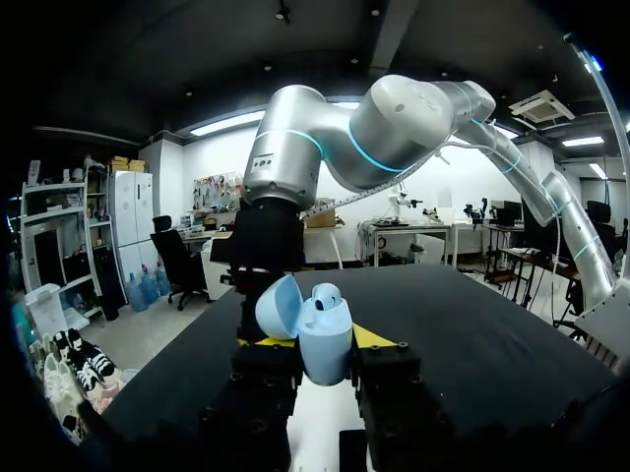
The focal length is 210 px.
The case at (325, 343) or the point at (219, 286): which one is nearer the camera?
case at (325, 343)

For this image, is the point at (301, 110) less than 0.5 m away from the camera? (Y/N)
Y.

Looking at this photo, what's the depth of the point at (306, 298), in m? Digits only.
0.47

